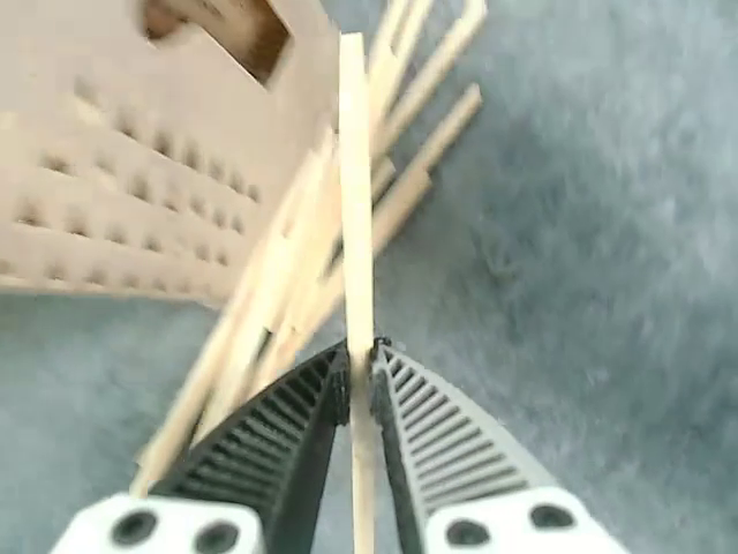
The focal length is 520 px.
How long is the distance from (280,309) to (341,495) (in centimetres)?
8.7

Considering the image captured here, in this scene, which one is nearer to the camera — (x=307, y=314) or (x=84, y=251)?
(x=84, y=251)

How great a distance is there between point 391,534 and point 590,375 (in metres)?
0.108

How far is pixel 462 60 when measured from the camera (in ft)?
0.778

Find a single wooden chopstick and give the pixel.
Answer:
[354,172]

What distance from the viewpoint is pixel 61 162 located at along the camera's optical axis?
13.0 cm

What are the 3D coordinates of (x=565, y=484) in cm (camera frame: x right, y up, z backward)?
(7.9, -8.4, -21.0)

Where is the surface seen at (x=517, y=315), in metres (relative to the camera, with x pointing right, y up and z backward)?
(0.063, -0.018, -0.221)

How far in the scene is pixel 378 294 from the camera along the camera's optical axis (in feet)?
0.781

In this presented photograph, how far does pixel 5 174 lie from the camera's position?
0.118 m

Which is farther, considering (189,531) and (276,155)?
(276,155)

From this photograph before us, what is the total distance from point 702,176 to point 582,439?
11.5cm

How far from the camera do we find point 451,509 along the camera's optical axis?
76mm

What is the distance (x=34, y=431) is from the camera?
0.274 meters

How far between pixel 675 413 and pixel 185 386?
0.216 m

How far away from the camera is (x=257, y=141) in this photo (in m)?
0.203

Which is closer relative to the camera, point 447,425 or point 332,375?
point 447,425

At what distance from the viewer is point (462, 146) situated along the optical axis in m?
0.234
